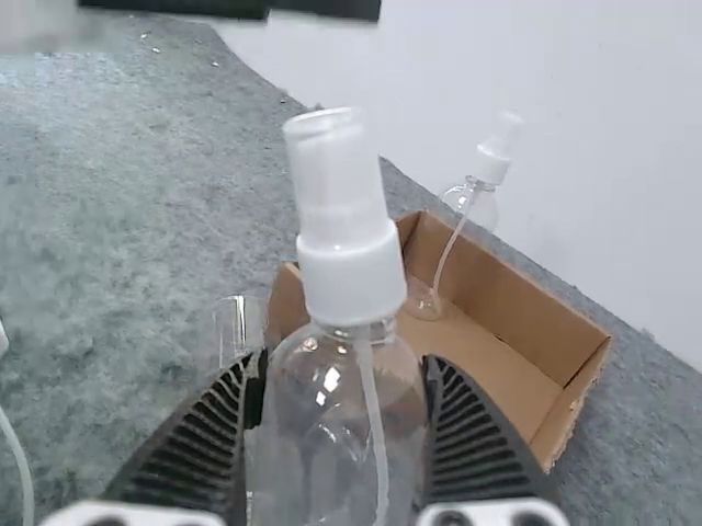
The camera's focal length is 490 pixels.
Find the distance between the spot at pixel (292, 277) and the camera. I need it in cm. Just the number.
26.5

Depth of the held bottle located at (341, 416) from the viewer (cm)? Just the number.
11.4

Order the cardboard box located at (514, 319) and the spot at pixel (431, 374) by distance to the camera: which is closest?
spot at pixel (431, 374)

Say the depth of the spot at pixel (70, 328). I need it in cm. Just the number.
24.8

